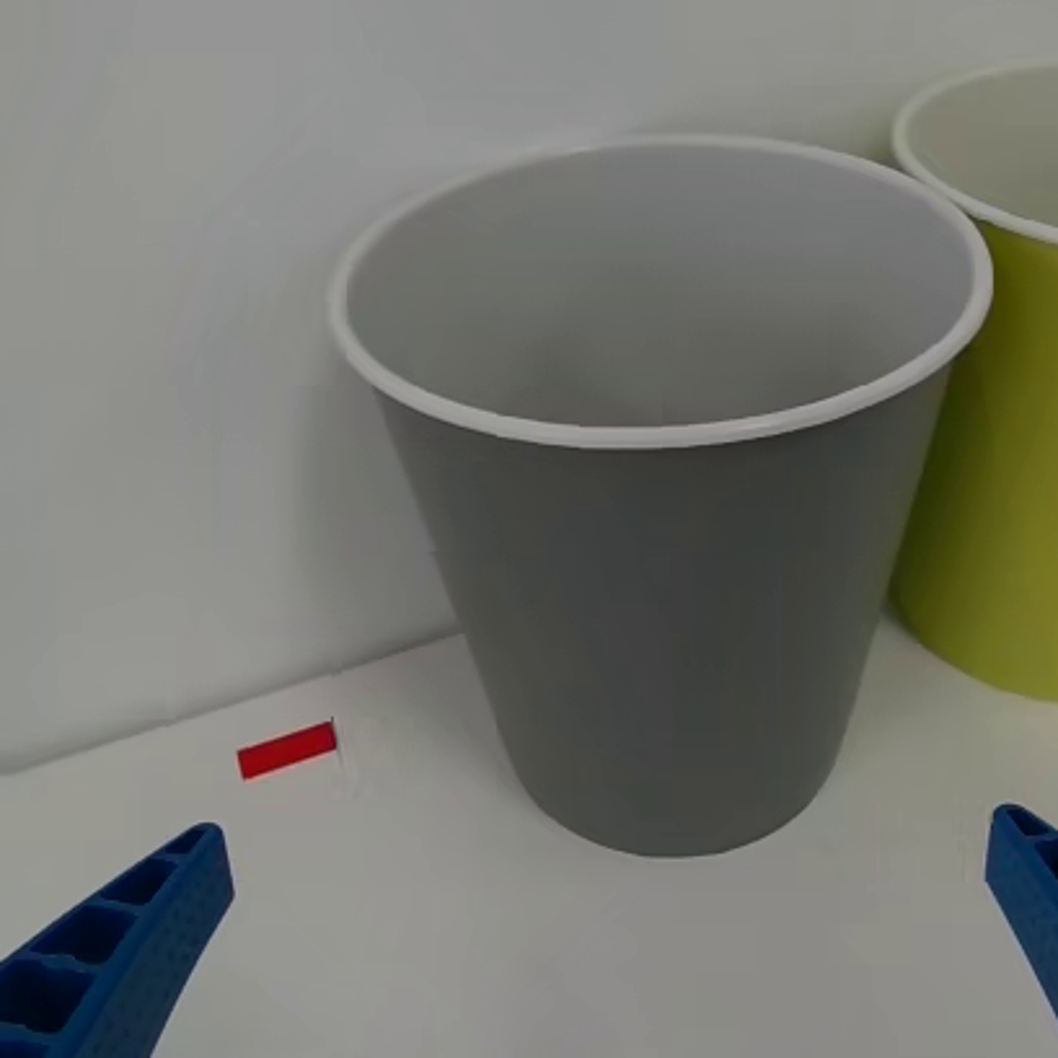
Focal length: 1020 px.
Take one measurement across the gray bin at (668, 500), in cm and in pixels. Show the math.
True span ≈ 25.6 cm
Opposite edges: (599, 146), (844, 736)
Apparent span = √((844 - 599)² + (736 - 146)²) = 639 px
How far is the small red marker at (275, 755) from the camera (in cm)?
45.1
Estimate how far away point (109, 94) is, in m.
0.332
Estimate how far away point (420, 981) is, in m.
0.383
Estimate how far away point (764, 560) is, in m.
0.293
